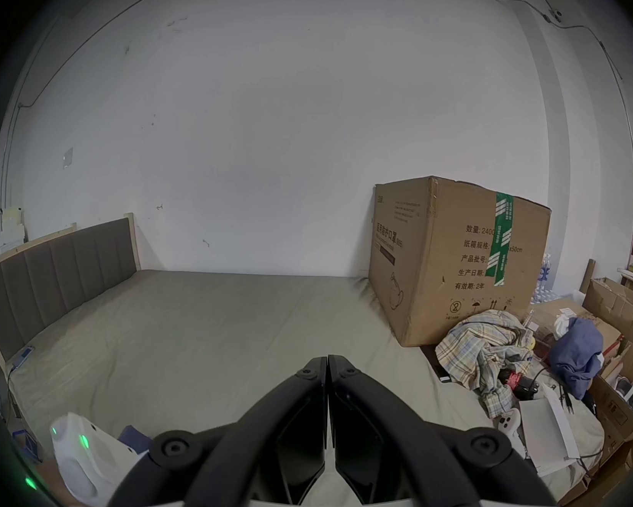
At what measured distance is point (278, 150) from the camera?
3.336ft

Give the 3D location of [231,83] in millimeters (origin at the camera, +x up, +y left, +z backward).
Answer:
(935, 483, -912)

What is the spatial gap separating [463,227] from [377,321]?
42.9 cm

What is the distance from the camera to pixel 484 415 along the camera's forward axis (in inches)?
11.58

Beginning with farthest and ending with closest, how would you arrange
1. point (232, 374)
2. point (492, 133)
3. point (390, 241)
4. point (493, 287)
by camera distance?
point (492, 133), point (390, 241), point (493, 287), point (232, 374)

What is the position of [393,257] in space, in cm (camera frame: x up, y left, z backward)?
(-1.4, -27.6, -74.5)

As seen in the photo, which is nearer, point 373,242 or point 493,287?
point 493,287

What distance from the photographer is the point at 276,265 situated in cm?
116.8

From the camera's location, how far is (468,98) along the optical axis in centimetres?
85.9

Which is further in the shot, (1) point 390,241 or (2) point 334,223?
(2) point 334,223

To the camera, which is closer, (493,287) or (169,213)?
(493,287)

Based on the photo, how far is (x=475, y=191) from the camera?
0.454 metres

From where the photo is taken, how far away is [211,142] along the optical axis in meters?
1.004

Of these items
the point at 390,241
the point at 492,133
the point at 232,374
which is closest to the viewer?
the point at 232,374

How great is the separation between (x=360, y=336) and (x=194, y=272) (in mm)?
1008

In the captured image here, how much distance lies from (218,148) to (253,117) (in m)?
0.243

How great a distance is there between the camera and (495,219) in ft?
1.530

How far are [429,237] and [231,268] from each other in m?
1.033

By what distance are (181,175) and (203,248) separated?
44.5 centimetres

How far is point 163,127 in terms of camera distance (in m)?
0.965

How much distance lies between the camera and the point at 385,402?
6.1 centimetres

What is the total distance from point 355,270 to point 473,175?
2.953 ft

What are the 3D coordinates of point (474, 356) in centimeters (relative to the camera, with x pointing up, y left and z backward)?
(-25.5, -39.4, -40.7)
